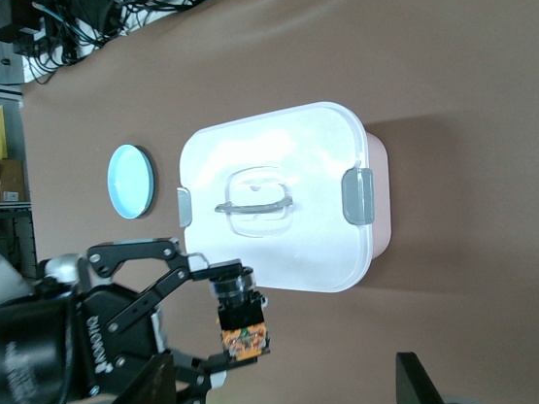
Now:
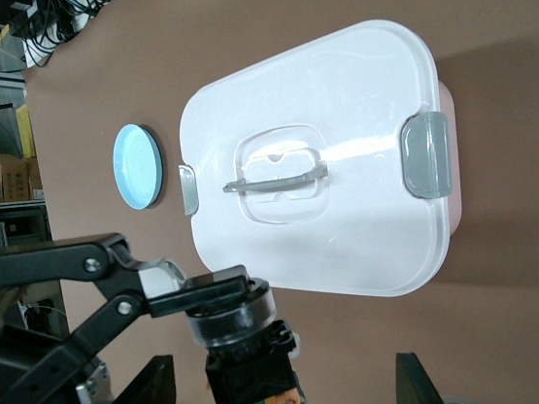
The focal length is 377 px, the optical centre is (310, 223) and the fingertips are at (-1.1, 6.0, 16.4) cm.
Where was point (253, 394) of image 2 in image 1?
[242, 323]
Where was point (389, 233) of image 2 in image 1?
[332, 247]
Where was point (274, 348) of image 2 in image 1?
[254, 300]
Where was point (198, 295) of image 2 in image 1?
[217, 271]
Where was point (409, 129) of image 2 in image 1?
[347, 178]
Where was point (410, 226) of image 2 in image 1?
[346, 243]
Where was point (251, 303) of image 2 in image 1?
[243, 277]
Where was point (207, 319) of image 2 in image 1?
[220, 283]
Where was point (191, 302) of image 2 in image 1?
[213, 274]
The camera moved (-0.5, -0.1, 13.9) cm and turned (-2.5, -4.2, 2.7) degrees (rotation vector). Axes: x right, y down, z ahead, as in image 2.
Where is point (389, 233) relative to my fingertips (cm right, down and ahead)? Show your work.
Match in image 1: (332, 247)
Lens distortion: small
Without the rotation = (332, 247) rotated by (2.5, 4.2, -2.7) degrees = (361, 229)
Shift in x = 361 − 389 = -28 px
Pixels from centre = 361 − 310 = 51 px
Depth = (focal length × move right − pixels from centre × move ahead) ÷ shift = (377 × (-0.5) − 51 × 13.9) ÷ (-28) = (-188.5 − 708.9) ÷ (-28) = -897.4 ÷ (-28) = 32.0 cm
Right of the camera = (x − centre x) × depth ÷ focal length = (389 − 310) × 32.0 ÷ 377 = 6.7 cm
Down from the camera = (y − centre y) × depth ÷ focal length = (233 − 223) × 32.0 ÷ 377 = 0.8 cm
From the fingertips = (right, down, depth) − fingertips = (6.7, 0.8, 32.0) − (-1.1, 6.0, 16.4) = (7.8, -5.2, 15.6) cm
Would closing now pinch that exact spot? no
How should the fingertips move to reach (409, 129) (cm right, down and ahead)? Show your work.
Match in image 1: (347, 178)
Lens distortion: small
Without the rotation = (347, 178) rotated by (2.5, 4.2, -2.7) degrees = (373, 158)
Shift in x = 373 − 409 = -36 px
Pixels from centre = 373 − 310 = 63 px
Depth = (focal length × move right − pixels from centre × move ahead) ÷ shift = (377 × (-0.5) − 63 × 13.9) ÷ (-36) = (-188.5 − 875.7) ÷ (-36) = -1064.2 ÷ (-36) = 29.6 cm
Right of the camera = (x − centre x) × depth ÷ focal length = (409 − 310) × 29.6 ÷ 377 = 7.8 cm
Down from the camera = (y − centre y) × depth ÷ focal length = (129 − 223) × 29.6 ÷ 377 = -7.4 cm
From the fingertips = (right, down, depth) − fingertips = (7.8, -7.4, 29.6) − (-1.1, 6.0, 16.4) = (8.9, -13.4, 13.2) cm
Would closing now pinch that exact spot? no
